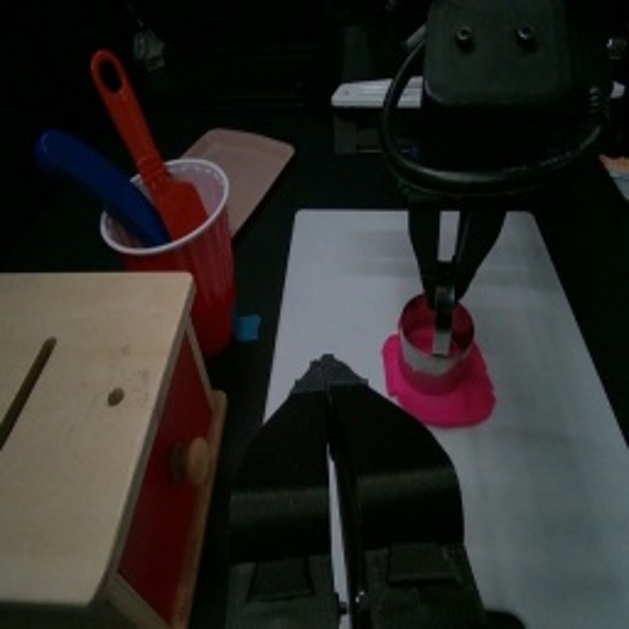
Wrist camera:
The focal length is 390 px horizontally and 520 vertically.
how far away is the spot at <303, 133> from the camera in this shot 22.4 in.
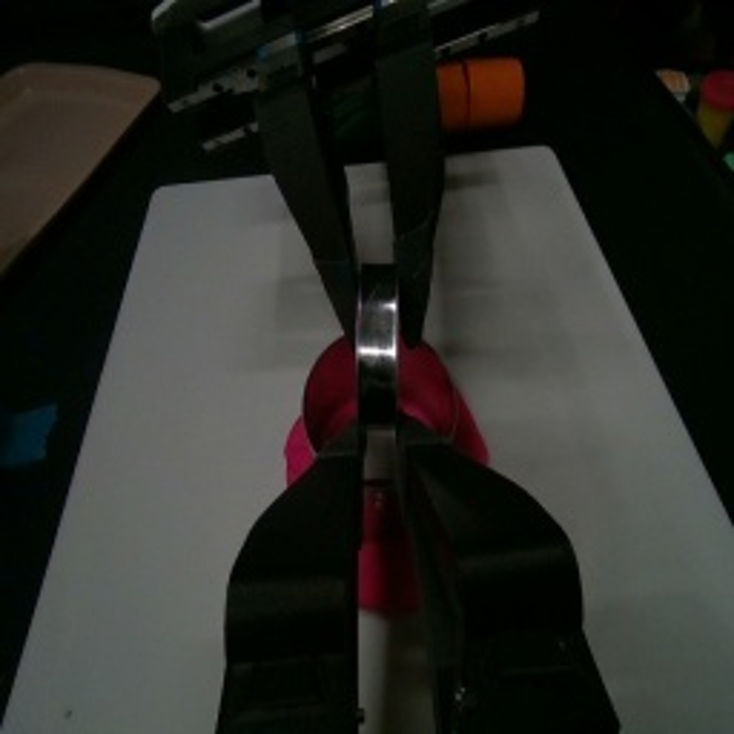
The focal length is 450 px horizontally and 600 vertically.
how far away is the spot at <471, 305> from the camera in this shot 9.1 in.
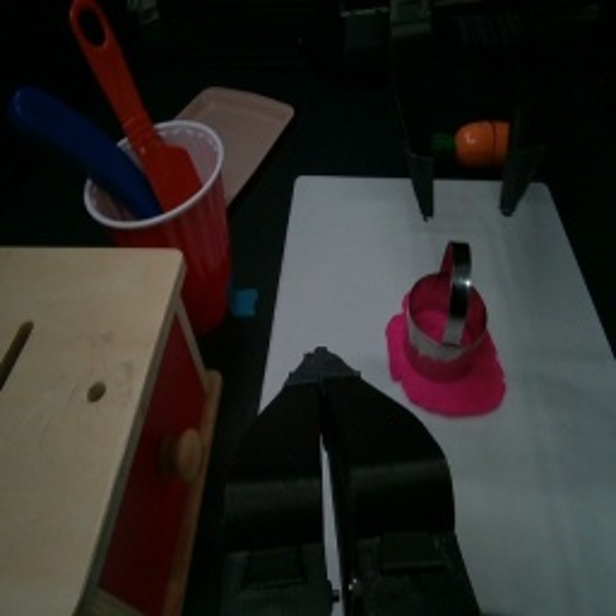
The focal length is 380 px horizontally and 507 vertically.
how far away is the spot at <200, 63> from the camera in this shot 23.8 in.
